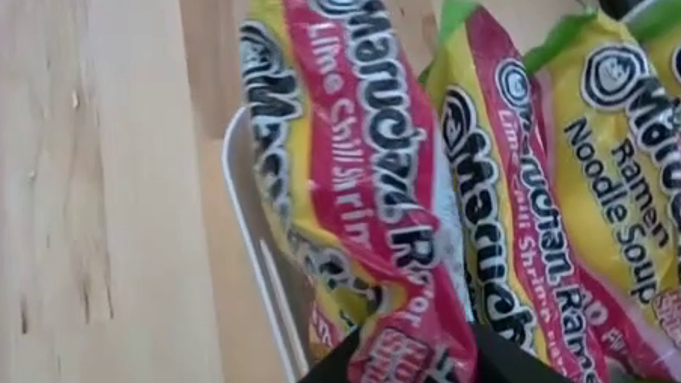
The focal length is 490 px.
lateral move to align with the lime chili shrimp packet @ 672,296 (cm):
7.9 to the right
remaining gripper advance to the lime chili shrimp packet @ 672,296 (cm):
3.7
